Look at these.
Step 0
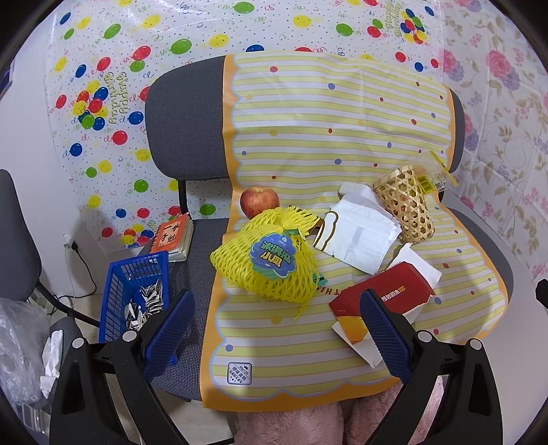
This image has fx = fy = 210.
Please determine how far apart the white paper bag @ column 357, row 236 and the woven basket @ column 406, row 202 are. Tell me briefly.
I get 111 millimeters.
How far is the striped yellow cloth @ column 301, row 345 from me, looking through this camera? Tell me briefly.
The depth is 230 millimeters.
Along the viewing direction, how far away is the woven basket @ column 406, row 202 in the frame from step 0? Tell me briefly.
309 millimeters, roughly.
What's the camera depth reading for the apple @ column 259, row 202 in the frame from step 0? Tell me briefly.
About 402 millimeters from the camera.
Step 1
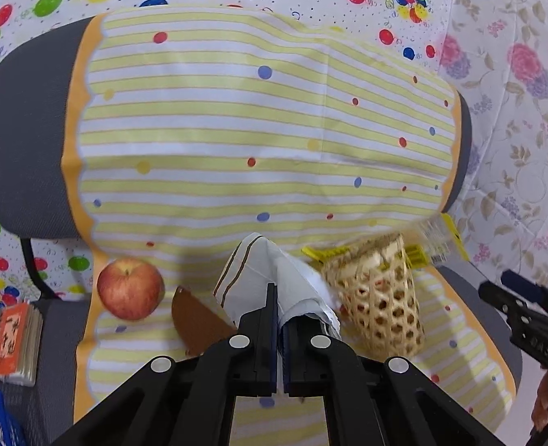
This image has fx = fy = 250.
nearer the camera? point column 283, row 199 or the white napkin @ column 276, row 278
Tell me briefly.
The white napkin @ column 276, row 278 sits closer.
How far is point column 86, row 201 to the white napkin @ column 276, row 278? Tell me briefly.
About 237 millimeters.
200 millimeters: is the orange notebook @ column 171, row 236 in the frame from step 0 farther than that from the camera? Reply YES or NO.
YES
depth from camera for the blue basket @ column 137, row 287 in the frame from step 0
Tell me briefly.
286 millimeters or so.
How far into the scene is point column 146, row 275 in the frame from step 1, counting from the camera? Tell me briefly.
I'd estimate 261 millimeters.
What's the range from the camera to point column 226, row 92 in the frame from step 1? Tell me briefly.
Close to 217 millimeters.
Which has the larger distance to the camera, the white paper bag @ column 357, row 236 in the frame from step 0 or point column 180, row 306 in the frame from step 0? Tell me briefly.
I think the white paper bag @ column 357, row 236 in the frame from step 0.
